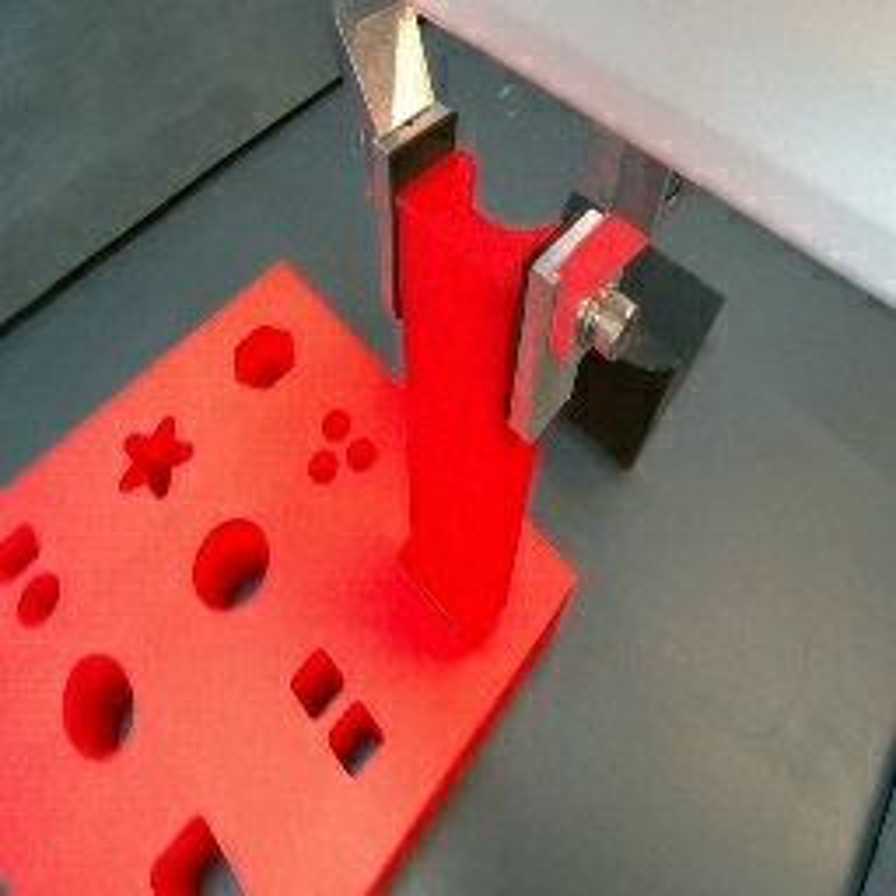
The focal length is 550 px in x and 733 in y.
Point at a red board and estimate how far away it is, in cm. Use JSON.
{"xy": [211, 701], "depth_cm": 22.9}
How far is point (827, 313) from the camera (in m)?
0.39
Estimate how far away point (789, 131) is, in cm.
6.5
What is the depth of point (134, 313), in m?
0.38
